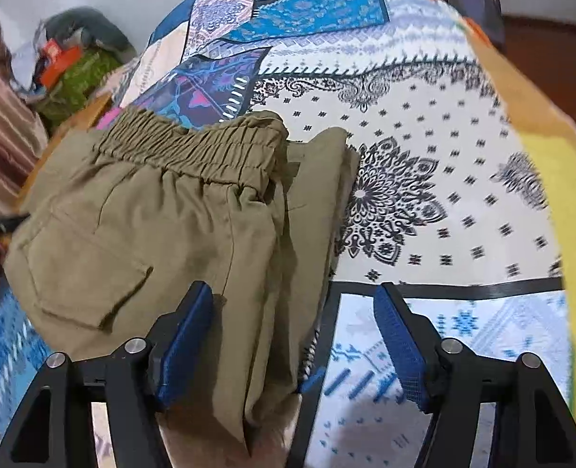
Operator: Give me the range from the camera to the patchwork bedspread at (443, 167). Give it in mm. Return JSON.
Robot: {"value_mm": 162}
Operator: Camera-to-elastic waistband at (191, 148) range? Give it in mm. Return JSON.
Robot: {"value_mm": 178}
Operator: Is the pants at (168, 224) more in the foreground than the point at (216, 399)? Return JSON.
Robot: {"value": false}
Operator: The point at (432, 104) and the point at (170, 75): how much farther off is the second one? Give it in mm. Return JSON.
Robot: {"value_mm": 106}
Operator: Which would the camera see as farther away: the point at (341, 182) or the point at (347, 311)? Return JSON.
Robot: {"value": "point at (341, 182)"}
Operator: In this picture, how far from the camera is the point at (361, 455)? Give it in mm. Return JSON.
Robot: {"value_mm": 90}
